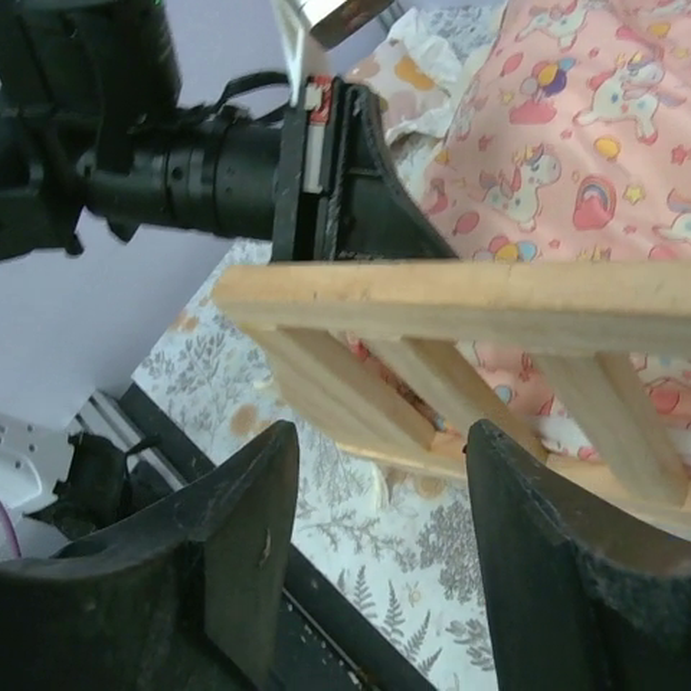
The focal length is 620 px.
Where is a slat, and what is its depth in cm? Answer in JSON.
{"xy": [598, 387], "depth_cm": 21.0}
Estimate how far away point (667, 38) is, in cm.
38.4
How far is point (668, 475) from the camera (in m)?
0.265
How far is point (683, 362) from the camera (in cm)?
27.4
